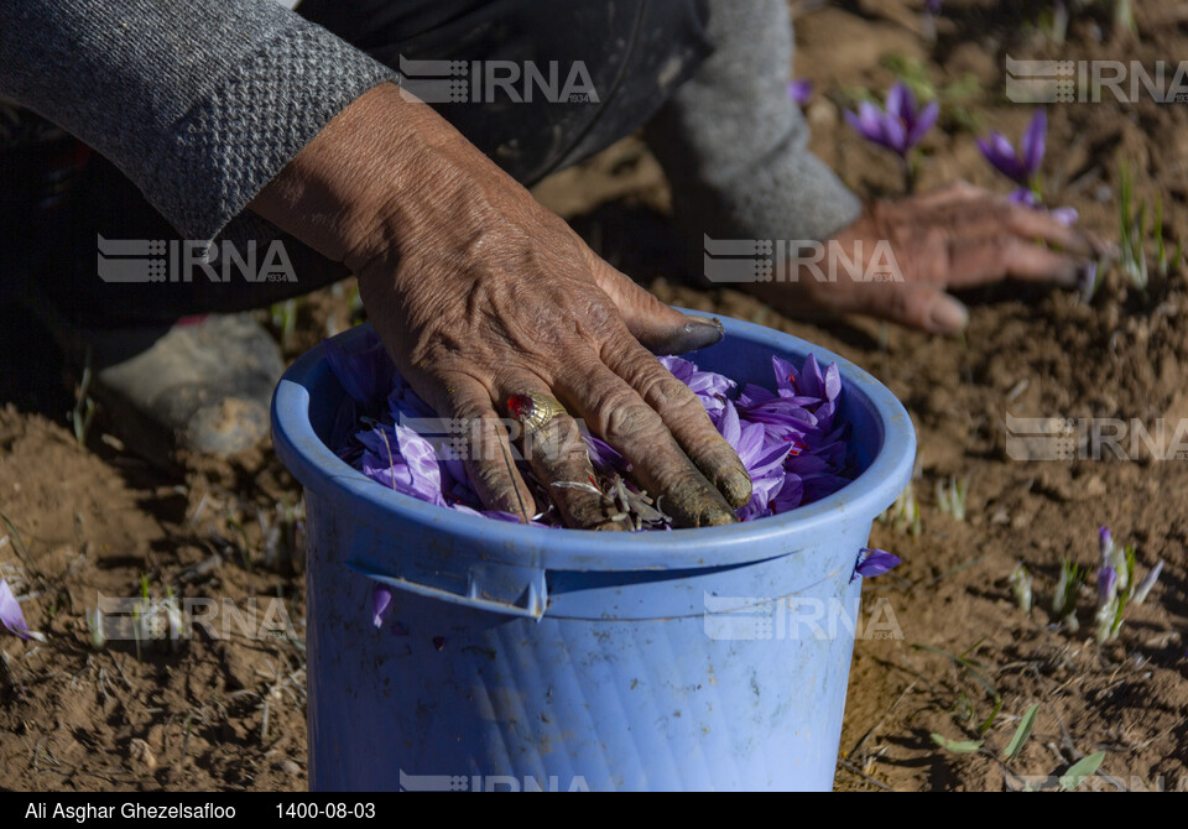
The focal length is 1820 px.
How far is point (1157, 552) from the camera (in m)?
0.899
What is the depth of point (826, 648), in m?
0.641
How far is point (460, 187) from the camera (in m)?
0.662
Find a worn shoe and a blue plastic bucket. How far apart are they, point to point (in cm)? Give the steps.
Worn shoe: pixel (177, 382), depth ≈ 94.4 cm
Blue plastic bucket: pixel (579, 621), depth ≈ 59.5 cm
Offset in the image plane ≈ 22.8 cm
Depth offset = 94.4 - 59.5 = 34.9 cm
Distance = √(offset in the image plane² + depth offset²) = √(22.8² + 34.9²) = 41.7 cm
